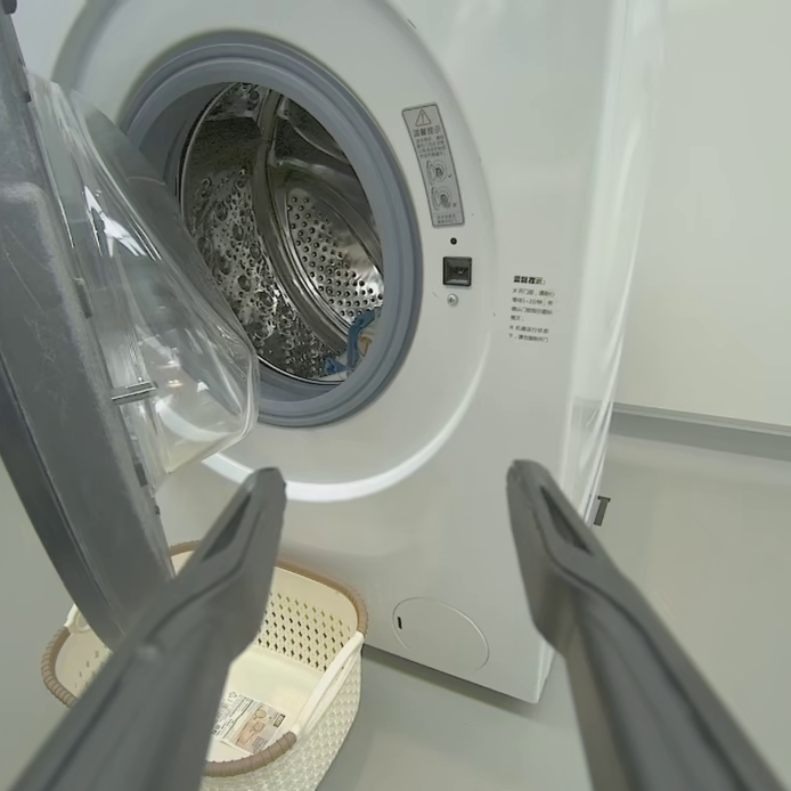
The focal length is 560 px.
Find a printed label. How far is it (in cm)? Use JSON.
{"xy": [423, 117], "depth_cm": 38.5}
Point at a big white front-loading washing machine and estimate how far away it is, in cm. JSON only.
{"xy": [438, 223], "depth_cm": 41.5}
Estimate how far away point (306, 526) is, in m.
0.61
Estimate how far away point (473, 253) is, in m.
0.41
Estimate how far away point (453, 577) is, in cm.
54.9
